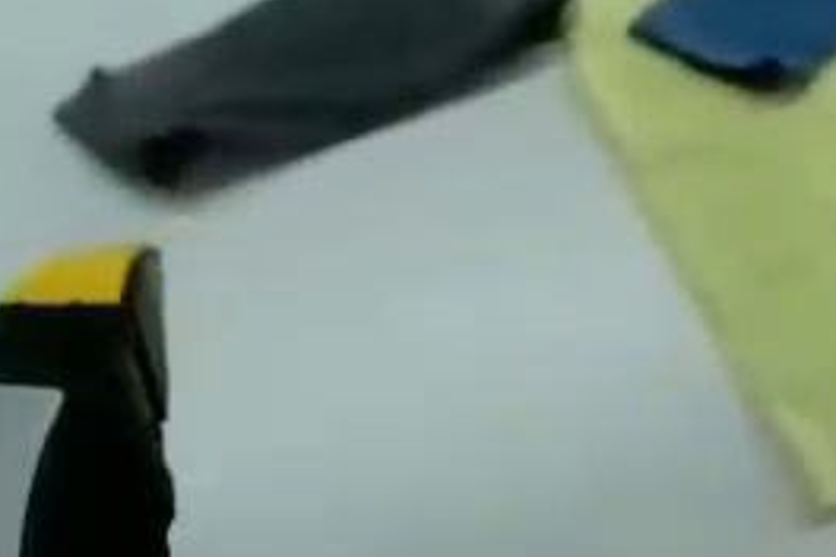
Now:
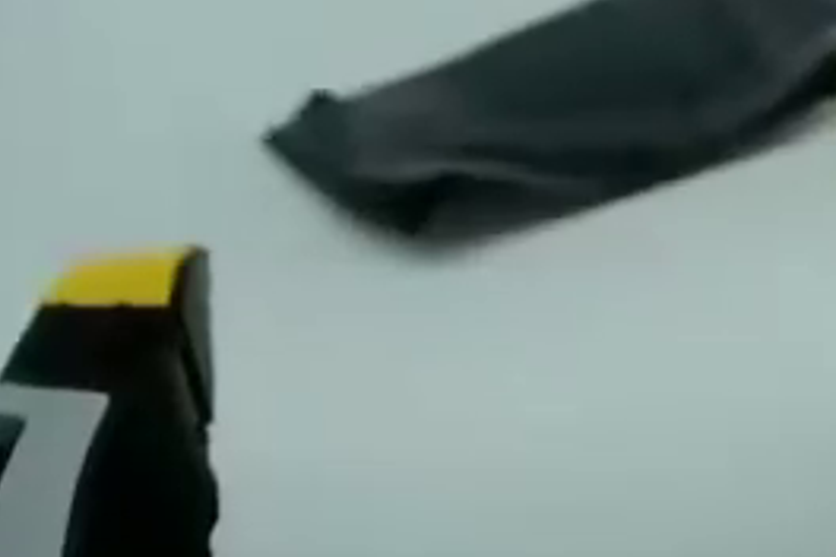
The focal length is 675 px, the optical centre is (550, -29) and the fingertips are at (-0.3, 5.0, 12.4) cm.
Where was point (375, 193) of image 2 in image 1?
[128, 152]
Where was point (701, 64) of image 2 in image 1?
[418, 17]
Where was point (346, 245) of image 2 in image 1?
[113, 203]
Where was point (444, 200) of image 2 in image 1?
[192, 156]
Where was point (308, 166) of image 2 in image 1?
[84, 135]
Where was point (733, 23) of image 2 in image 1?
out of view
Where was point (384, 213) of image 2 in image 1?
[140, 172]
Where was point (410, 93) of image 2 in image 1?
[166, 61]
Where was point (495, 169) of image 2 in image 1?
[224, 124]
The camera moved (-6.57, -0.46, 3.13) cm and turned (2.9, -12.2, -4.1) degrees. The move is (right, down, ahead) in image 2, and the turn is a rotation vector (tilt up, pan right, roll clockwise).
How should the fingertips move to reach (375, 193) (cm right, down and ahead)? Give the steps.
Same point in image 1: (128, 152)
Lens distortion: too large to triangulate
Depth by eye ≈ 23.7 cm
Right of the camera ≈ -6.5 cm
Down from the camera ≈ 8.3 cm
Offset = (right, down, depth) - fingertips = (-6.5, 8.3, 23.7) - (-0.3, 5.0, 12.4) = (-6.2, 3.3, 11.3) cm
Between the fingers? no
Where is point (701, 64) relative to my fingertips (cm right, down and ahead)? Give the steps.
Same point in image 1: (418, 17)
Lens distortion: small
Corrected for the turn = (418, 17) rotated by (-2.9, 12.2, 4.1) degrees = (559, 46)
Parallax in x = 559 - 701 = -142 px
Pixels from centre = 559 - 550 = 9 px
Depth = (focal length * move right - pixels from centre * move ahead) / parallax = (675 * (-6.57) - 9 * 3.13) / (-142) = (-4434.75 - 28.17) / (-142) = -4462.92 / (-142) = 31.4 cm
Right of the camera ≈ 7.2 cm
Down from the camera ≈ 4.5 cm
Offset = (right, down, depth) - fingertips = (7.2, 4.5, 31.4) - (-0.3, 5.0, 12.4) = (7.5, -0.5, 19.0) cm
Between the fingers? no
